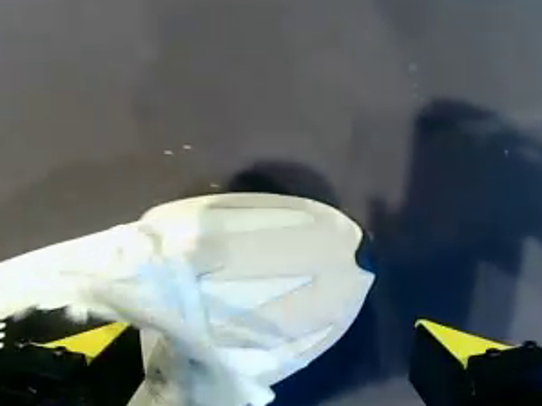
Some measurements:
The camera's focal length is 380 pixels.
What's the z-distance of the point at (256, 176) from the camera? Answer: About 22.0 cm from the camera.
Find the depth of the point at (102, 73). Answer: I'd estimate 21.5 cm.
How far are the point at (399, 276) and the point at (102, 73) from each other? Answer: Estimated: 22.6 cm.
Please determine whether the point at (173, 287) is closer to the camera than the point at (450, 125). Answer: Yep
How much is the distance from the point at (256, 176) to the point at (334, 9)? Answer: Roughly 12.6 cm.
